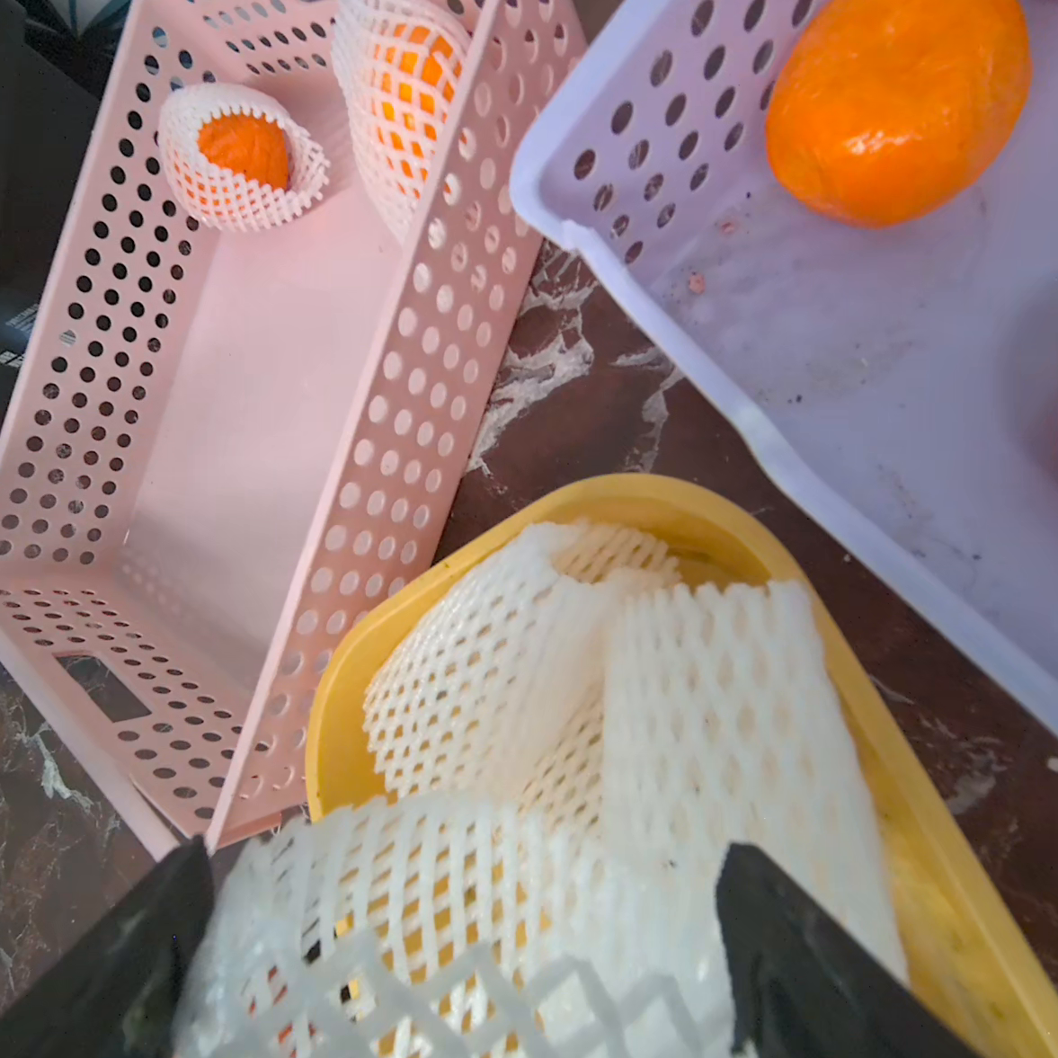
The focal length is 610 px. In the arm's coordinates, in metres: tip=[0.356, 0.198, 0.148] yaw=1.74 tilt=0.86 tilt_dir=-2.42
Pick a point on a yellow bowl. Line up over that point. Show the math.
Yellow bowl: pixel (981, 982)
Where the gripper would land: (668, 777)
Gap right in the picture ≈ 0.071 m
Gap up in the picture ≈ -0.024 m
Picture right, in the arm's axes = (cos(yaw), sin(yaw)) = (cos(1.74), sin(1.74)) = (-0.168, 0.986)
Picture up, in the arm's axes = (-sin(yaw), cos(yaw)) = (-0.986, -0.168)
Move = gap right · picture right + gap up · picture up = 0.071 · (-0.168, 0.986) + (-0.024) · (-0.986, -0.168) = (0.012, 0.074) m
Goal = tip + move = (0.356, 0.198) + (0.012, 0.074) = (0.368, 0.272) m
Distance to move = √(0.012² + 0.074²) = 0.075 m
Lined up before the move (within 0.02 m)? 0.075 ≥ 0.02, so no
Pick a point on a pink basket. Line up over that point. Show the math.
Pink basket: pixel (255, 384)
Where the gripper would land: (668, 777)
Gap right in the picture ≈ -0.216 m
Gap up in the picture ≈ 0.186 m
Picture right, in the arm's axes = (cos(yaw), sin(yaw)) = (cos(1.74), sin(1.74)) = (-0.168, 0.986)
Picture up, in the arm's axes = (-sin(yaw), cos(yaw)) = (-0.986, -0.168)
Move = gap right · picture right + gap up · picture up = -0.216 · (-0.168, 0.986) + 0.186 · (-0.986, -0.168) = (-0.147, -0.244) m
Goal = tip + move = (0.356, 0.198) + (-0.147, -0.244) = (0.209, -0.046) m
Distance to move = √((-0.147)² + (-0.244)²) = 0.285 m
Lined up before the move (within 0.02 m)? 0.285 ≥ 0.02, so no
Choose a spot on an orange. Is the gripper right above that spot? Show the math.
Orange: pixel (902, 84)
Where the gripper would land: (668, 777)
Gap right in the picture ≈ 0.086 m
Gap up in the picture ≈ 0.171 m
Picture right, in the arm's axes = (cos(yaw), sin(yaw)) = (cos(1.74), sin(1.74)) = (-0.168, 0.986)
Picture up, in the arm's axes = (-sin(yaw), cos(yaw)) = (-0.986, -0.168)
Move = gap right · picture right + gap up · picture up = 0.086 · (-0.168, 0.986) + 0.171 · (-0.986, -0.168) = (-0.183, 0.056) m
Goal = tip + move = (0.356, 0.198) + (-0.183, 0.056) = (0.173, 0.254) m
Distance to move = √((-0.183)² + 0.056²) = 0.191 m
Lined up (within 0.02 m)? 0.191 ≥ 0.02, so no
